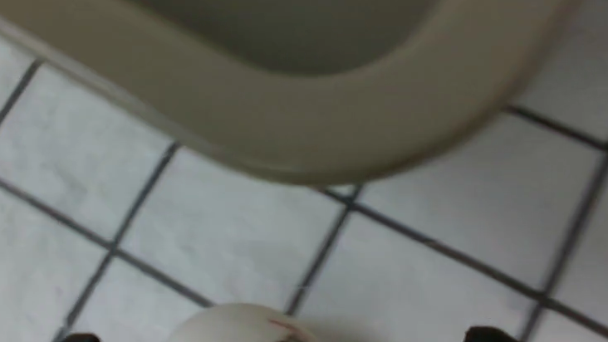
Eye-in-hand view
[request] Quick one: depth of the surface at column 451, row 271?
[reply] roughly 7in
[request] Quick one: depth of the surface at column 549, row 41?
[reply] roughly 4in
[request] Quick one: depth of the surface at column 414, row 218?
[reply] roughly 7in
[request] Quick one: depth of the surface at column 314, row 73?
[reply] roughly 8in
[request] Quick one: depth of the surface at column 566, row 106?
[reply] roughly 7in
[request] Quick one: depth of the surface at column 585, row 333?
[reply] roughly 7in
